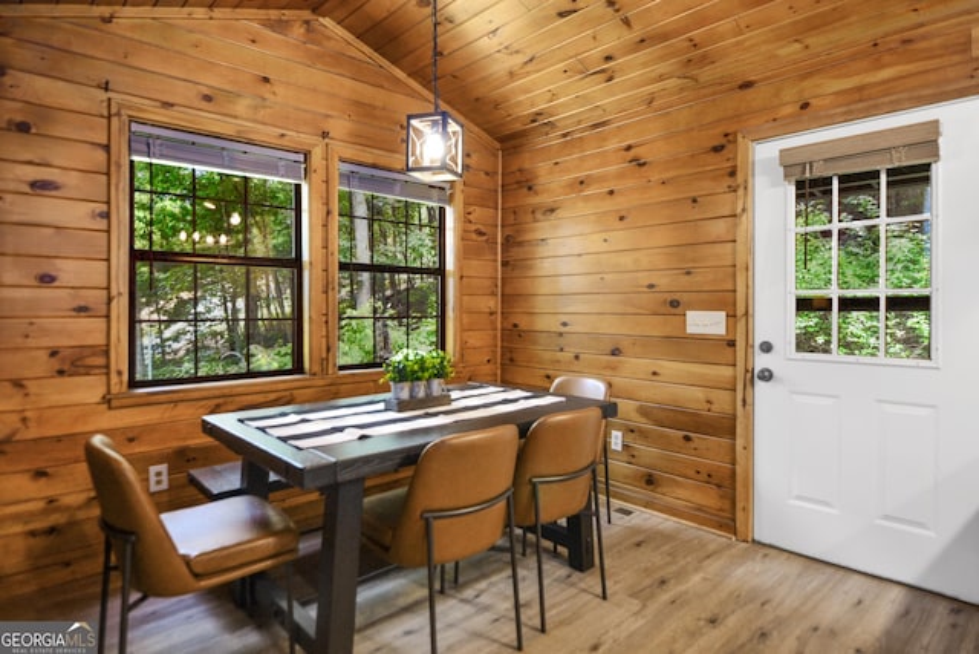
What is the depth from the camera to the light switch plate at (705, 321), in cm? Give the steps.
Edge pixels: (685, 322), (727, 323)
Physical size across the line of sight ≈ 23.0 cm
Apparent size = sqrt((727 - 685)^2 + (323 - 322)^2) = 42 px
Focal length ≈ 550 px
Distance = focal length * physical size / apparent size = 550 * 23.0 / 42 = 301.2 cm
